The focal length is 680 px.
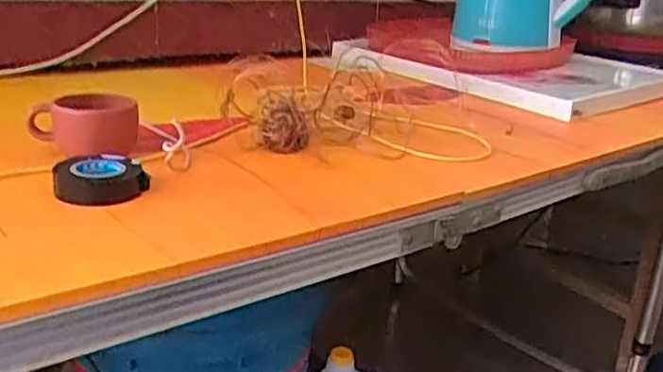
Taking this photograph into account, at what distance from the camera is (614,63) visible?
92.0cm

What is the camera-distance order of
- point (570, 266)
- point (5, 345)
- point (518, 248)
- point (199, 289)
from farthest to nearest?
point (570, 266) → point (518, 248) → point (199, 289) → point (5, 345)

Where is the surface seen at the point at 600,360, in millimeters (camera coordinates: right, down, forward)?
(632, 410, 1594)

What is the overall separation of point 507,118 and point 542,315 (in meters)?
0.837

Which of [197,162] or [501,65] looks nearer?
[197,162]

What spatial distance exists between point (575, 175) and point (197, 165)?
1.140 feet

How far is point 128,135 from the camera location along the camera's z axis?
0.552 meters

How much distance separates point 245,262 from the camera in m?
0.406

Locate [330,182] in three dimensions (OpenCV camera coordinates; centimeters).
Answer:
(-0.1, -0.3, 53.2)

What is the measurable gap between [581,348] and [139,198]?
136.7 centimetres

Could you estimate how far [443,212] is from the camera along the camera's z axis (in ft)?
1.713

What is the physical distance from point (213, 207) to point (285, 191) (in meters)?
0.066

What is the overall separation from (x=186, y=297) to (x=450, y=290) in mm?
1026

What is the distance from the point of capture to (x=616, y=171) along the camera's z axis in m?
0.666

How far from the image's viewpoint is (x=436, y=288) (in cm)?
133.5

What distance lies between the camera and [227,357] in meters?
0.668

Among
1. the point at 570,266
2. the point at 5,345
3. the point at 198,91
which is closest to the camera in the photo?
the point at 5,345

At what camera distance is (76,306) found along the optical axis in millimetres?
349

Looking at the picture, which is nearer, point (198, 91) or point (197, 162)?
point (197, 162)

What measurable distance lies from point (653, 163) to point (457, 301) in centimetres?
69.9

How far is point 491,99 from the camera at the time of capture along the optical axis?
0.821 m

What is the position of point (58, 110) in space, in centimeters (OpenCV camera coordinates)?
(-21.2, -5.8, 52.6)

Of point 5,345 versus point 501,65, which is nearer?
point 5,345
